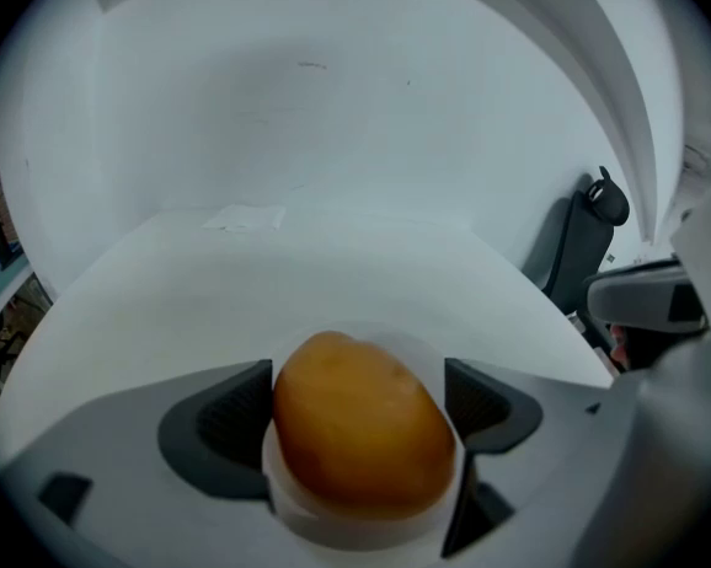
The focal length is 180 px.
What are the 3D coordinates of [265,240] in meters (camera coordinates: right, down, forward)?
(-0.136, -0.064, 0.259)

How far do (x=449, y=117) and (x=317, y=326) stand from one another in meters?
0.447

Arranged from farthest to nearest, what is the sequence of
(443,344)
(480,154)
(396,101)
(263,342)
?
(480,154), (396,101), (443,344), (263,342)

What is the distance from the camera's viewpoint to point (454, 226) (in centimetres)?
43.7

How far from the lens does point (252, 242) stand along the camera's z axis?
0.249 meters

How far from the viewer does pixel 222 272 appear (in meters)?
0.196

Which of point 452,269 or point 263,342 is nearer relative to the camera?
point 263,342

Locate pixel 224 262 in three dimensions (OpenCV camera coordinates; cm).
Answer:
(-16.6, -2.5, 20.9)

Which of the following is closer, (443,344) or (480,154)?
(443,344)

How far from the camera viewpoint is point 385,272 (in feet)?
0.816

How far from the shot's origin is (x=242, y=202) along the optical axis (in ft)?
1.126

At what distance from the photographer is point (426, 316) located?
198 mm

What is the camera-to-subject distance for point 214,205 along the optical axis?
330 mm

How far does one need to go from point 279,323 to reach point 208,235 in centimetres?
21.3

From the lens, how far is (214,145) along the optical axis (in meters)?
0.257

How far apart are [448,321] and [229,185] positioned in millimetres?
457

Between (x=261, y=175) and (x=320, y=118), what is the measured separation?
15.7cm

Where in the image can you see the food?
(361, 430)
